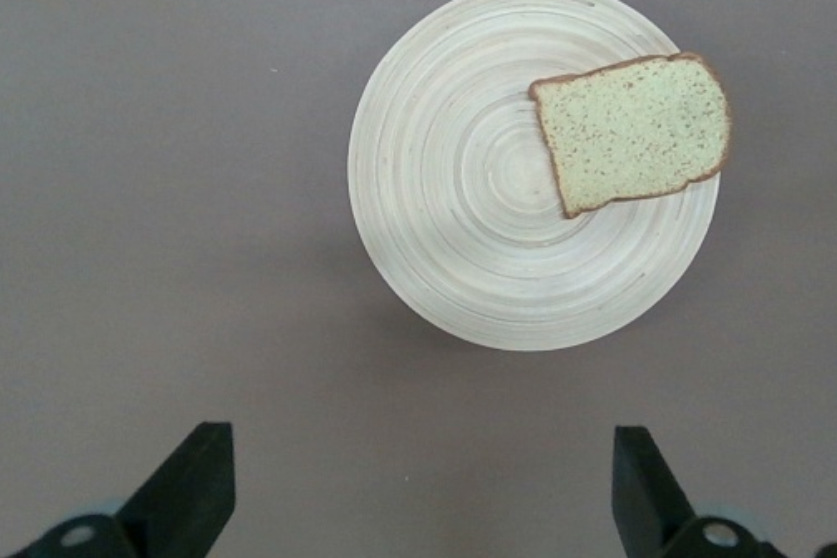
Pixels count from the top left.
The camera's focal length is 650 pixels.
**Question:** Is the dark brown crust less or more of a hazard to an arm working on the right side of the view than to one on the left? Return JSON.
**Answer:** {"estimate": "more"}

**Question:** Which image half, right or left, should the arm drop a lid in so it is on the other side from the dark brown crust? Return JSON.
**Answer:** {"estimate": "left"}

